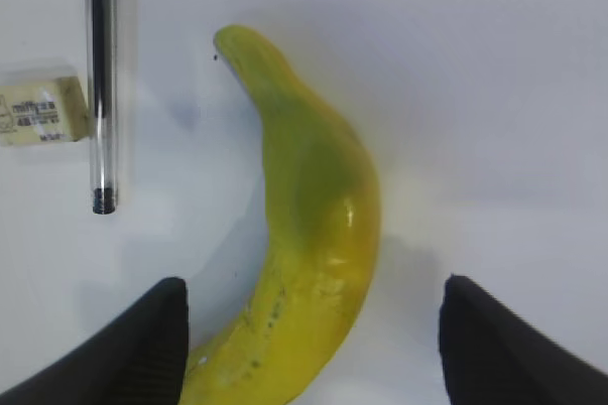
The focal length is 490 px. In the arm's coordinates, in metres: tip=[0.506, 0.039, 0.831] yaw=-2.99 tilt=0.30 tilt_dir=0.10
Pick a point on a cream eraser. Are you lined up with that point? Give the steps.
Cream eraser: at (37, 111)
Where the gripper would land: (335, 272)
Gap right in the image ≈ -0.111 m
Gap up in the image ≈ 0.034 m
Image right, in the arm's axes = (cos(yaw), sin(yaw)) = (cos(-2.99), sin(-2.99)) = (-0.989, -0.151)
Image up, in the arm's axes = (-sin(yaw), cos(yaw)) = (0.151, -0.989)
Move = gap right × image right + gap up × image up = -0.111 × (-0.989, -0.151) + 0.034 × (0.151, -0.989) = (0.115, -0.017) m
New position = tip + move = (0.506, 0.039) + (0.115, -0.017) = (0.621, 0.022) m
Length of the move = √(0.115² + (-0.017)²) = 0.116 m
Lined up (within 0.02 m)? 0.116 ≥ 0.02, so no
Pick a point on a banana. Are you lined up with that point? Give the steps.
Banana: at (318, 209)
Where the gripper would land: (335, 272)
Gap right in the image ≈ -0.005 m
Gap up in the image ≈ 0.018 m
Image right, in the arm's axes = (cos(yaw), sin(yaw)) = (cos(-2.99), sin(-2.99)) = (-0.989, -0.151)
Image up, in the arm's axes = (-sin(yaw), cos(yaw)) = (0.151, -0.989)
Move = gap right × image right + gap up × image up = -0.005 × (-0.989, -0.151) + 0.018 × (0.151, -0.989) = (0.008, -0.017) m
New position = tip + move = (0.506, 0.039) + (0.008, -0.017) = (0.514, 0.022) m
Length of the move = √(0.008² + (-0.017)²) = 0.019 m
Lined up (within 0.02 m)? 0.019 < 0.02, so yes
